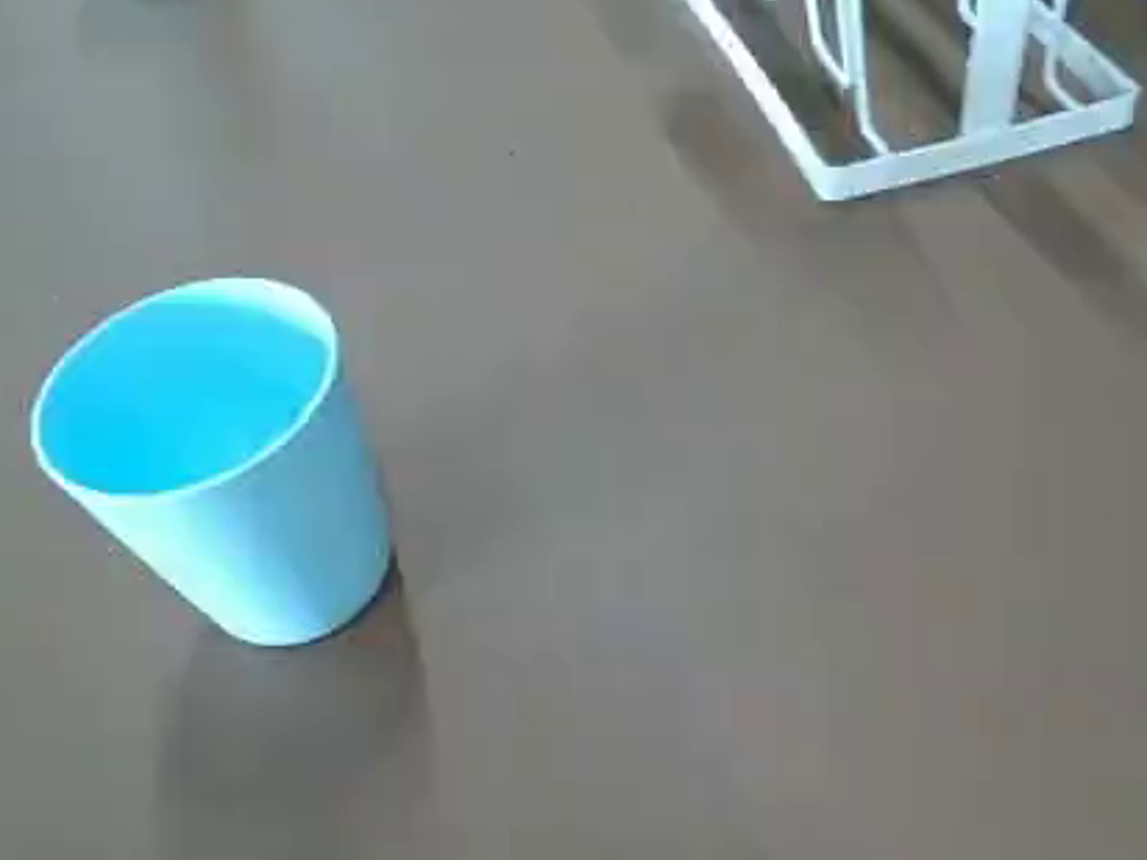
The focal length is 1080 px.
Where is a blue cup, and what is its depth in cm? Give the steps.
Position in the image: (193, 421)
Opposite edges: (108, 320), (384, 575)
Apparent span = sqrt((384 - 108)^2 + (575 - 320)^2) = 376 px
True span ≈ 9.9 cm
Depth = focal length * true span / apparent span = 1080 * 9.9 / 376 = 28.4 cm
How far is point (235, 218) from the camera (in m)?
0.449
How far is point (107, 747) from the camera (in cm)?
29.8
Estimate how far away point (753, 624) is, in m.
0.300
